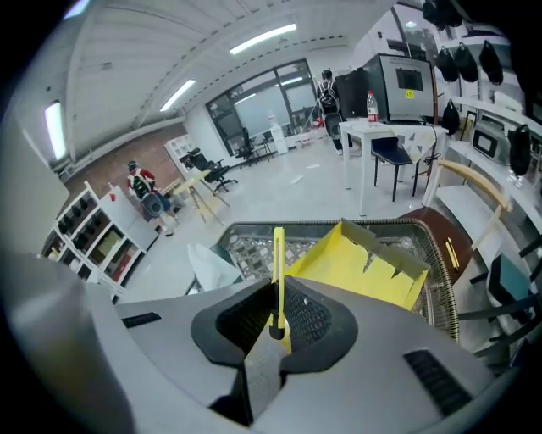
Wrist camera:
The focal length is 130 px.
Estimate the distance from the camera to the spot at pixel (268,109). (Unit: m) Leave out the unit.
3.34
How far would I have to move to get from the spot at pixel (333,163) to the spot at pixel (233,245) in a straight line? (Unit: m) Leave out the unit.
2.27
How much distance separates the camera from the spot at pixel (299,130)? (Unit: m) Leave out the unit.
3.58
